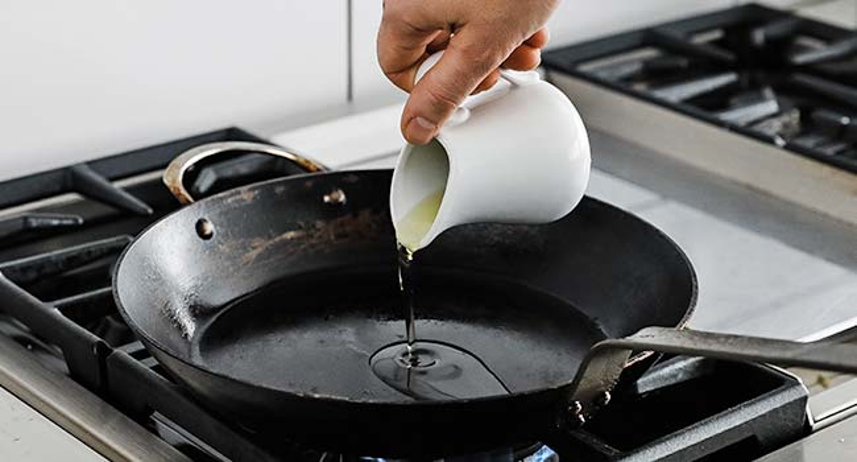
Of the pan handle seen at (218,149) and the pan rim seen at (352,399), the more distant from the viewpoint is the pan handle.
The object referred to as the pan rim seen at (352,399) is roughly 0.290 m long.
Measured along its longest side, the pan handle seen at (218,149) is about 0.096 m.
